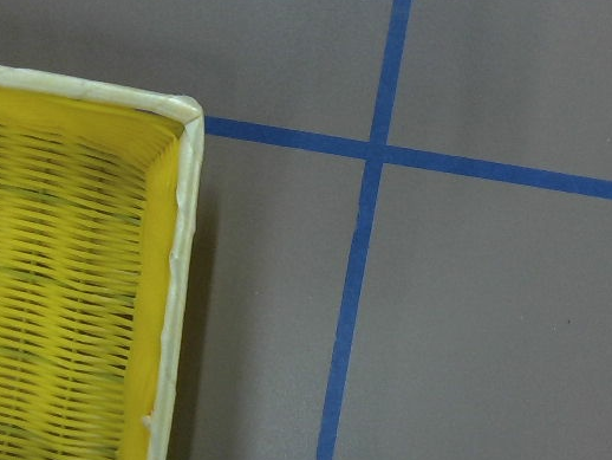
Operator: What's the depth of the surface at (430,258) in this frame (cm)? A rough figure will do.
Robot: The camera is 31 cm from the surface at (430,258).
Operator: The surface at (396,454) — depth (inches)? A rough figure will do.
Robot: Looks like 13 in.
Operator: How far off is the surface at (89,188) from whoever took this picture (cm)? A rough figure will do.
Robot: It's about 30 cm away.
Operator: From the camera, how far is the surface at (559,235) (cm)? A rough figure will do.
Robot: About 31 cm from the camera.
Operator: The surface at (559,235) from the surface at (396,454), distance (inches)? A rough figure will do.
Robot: About 6 in.
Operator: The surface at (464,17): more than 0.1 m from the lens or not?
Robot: yes
